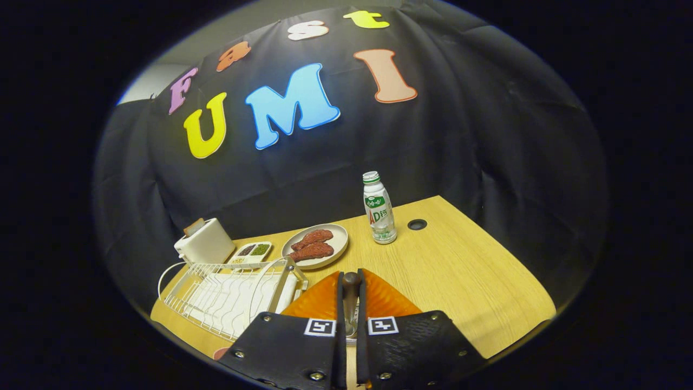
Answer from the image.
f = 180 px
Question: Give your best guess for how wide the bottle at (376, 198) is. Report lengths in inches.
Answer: The true width of the bottle at (376, 198) is 2.2 in.

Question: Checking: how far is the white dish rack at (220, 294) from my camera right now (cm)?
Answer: In this image, the depth of the white dish rack at (220, 294) is roughly 30.9 cm.

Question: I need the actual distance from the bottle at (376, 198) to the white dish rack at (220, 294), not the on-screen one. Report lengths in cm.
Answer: From the bottle at (376, 198) to the white dish rack at (220, 294) it is 49.8 cm.

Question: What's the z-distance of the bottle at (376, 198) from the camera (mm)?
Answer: From the lens, the bottle at (376, 198) is about 354 mm away.

